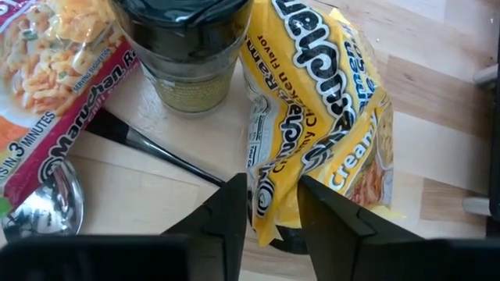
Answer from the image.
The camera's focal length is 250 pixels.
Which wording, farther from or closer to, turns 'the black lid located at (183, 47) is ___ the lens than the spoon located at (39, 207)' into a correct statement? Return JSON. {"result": "closer to"}
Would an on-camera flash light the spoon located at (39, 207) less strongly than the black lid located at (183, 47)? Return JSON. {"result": "yes"}
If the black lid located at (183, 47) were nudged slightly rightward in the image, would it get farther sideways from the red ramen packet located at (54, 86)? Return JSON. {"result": "yes"}
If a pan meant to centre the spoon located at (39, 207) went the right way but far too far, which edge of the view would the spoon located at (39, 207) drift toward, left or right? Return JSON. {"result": "right"}
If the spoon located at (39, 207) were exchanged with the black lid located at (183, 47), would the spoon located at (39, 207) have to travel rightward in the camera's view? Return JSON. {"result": "yes"}
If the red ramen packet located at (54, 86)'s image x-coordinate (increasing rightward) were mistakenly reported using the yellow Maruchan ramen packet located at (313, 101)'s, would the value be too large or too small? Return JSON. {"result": "too large"}
